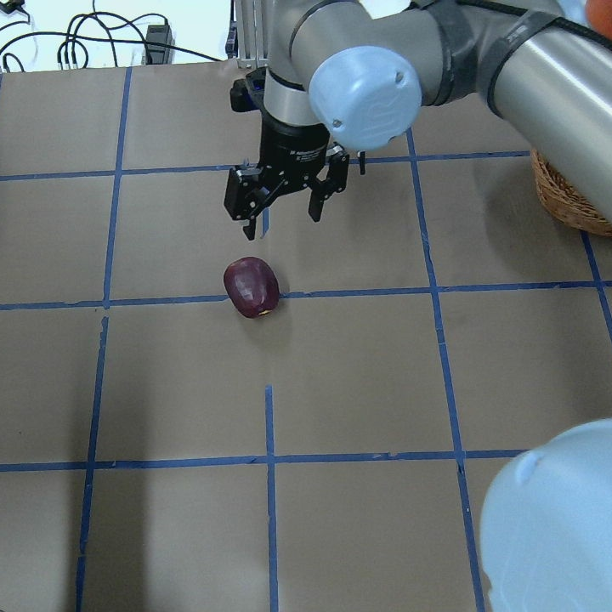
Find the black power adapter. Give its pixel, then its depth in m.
(155, 54), 1.169 m
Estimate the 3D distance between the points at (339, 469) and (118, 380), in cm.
32.9
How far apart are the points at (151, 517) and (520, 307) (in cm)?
59.2
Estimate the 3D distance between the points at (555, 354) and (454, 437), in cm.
19.3
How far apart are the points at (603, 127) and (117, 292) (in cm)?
69.0
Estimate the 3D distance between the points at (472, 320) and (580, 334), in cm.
14.6
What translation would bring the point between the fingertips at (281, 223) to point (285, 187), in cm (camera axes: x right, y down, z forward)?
0.0, -3.1, -7.9
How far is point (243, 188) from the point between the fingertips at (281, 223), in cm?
10.9
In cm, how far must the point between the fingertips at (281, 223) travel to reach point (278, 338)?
18.3
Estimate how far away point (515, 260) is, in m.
0.88
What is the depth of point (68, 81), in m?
1.09
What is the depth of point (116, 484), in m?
0.78
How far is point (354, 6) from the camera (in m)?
0.48
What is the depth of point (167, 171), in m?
0.99
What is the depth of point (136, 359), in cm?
86.0
